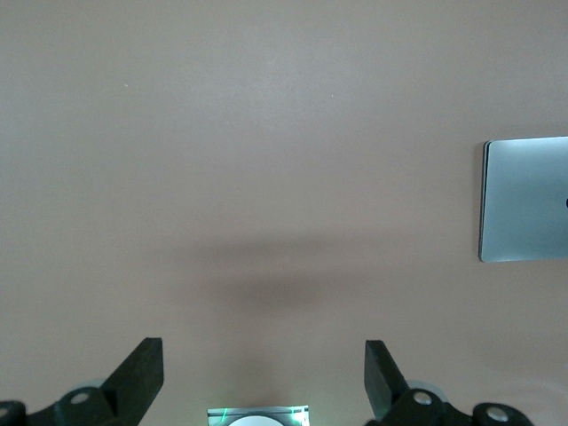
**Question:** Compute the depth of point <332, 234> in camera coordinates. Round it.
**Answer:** Around 59cm.

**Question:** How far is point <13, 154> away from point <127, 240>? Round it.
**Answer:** Around 23cm.

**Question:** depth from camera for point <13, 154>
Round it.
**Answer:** Around 56cm.

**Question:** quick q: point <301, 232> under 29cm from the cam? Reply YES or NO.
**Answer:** NO.

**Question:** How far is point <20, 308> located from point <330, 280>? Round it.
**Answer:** Around 56cm.

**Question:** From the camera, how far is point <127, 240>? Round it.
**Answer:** Around 59cm.

